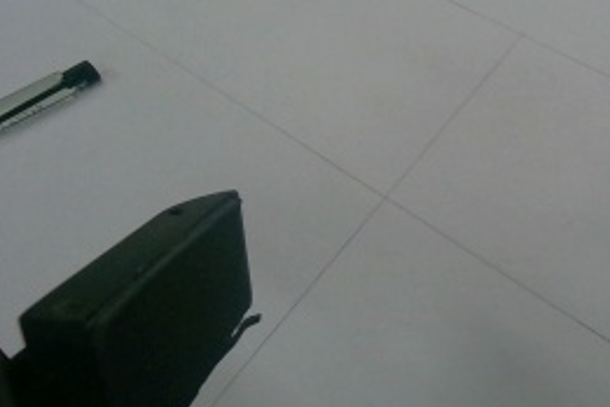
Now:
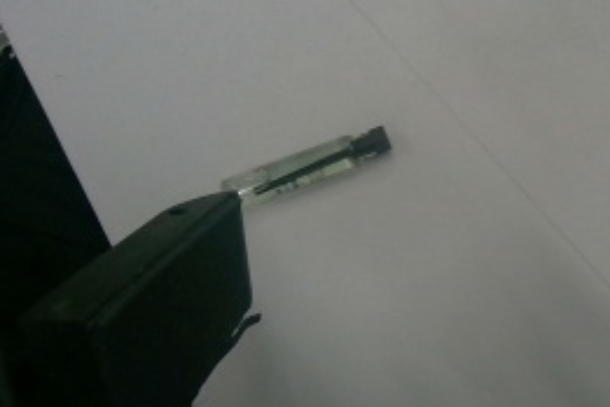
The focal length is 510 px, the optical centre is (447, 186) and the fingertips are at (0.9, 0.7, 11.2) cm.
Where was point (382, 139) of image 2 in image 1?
[89, 69]
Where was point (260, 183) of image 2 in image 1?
out of view
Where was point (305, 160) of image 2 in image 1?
[22, 95]
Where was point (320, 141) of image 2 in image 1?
[34, 80]
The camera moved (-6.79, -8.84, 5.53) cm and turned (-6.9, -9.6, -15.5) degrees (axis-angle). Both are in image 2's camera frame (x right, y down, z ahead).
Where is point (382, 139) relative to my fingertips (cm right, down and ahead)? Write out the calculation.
Same point in image 1: (89, 69)
Lens distortion: small
Without the rotation = (89, 69) rotated by (6.9, 9.6, 15.5) degrees = (239, -61)
Parallax in y = -61 − 139 = -200 px
Pixels from centre = -61 − 186 = -247 px
Depth = (focal length × move down − pixels from centre × move ahead) / parallax = (510 × (-8.84) − (-247) × 5.53) / (-200) = (-4508.4 − (-1365.91)) / (-200) = -3142.49 / (-200) = 15.7 cm
Right of the camera = (x − centre x) × depth / focal length = (382 − 447) × 15.7 / 510 = -2.0 cm
Down from the camera = (y − centre y) × depth / focal length = (139 − 186) × 15.7 / 510 = -1.4 cm
From the fingertips = (right, down, depth) − fingertips = (-2.0, -1.4, 15.7) − (0.9, 0.7, 11.2) = (-2.9, -2.1, 4.5) cm
Would closing now pinch that exact spot? no
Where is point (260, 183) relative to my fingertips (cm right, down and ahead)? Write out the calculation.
Same point in image 1: out of view, so can't triangulate
Depth by eye ≈ 15.1 cm
Right of the camera = (x − centre x) × depth / focal length = (260 − 447) × 15.1 / 510 = -5.5 cm
Down from the camera = (y − centre y) × depth / focal length = (183 − 186) × 15.1 / 510 = -0.1 cm
From the fingertips = (right, down, depth) − fingertips = (-5.5, -0.1, 15.1) − (0.9, 0.7, 11.2) = (-6.4, -0.8, 3.9) cm
Would closing now pinch that exact spot? no
